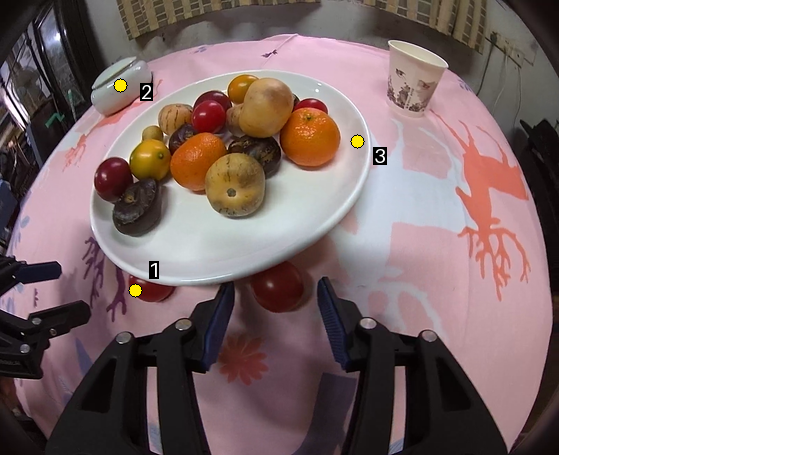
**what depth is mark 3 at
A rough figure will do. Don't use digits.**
Fifteen centimetres.

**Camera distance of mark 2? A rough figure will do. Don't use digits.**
Twenty-five centimetres.

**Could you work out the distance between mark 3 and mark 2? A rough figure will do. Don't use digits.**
Forty-one centimetres.

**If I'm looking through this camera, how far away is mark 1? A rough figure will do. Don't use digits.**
Twelve centimetres.

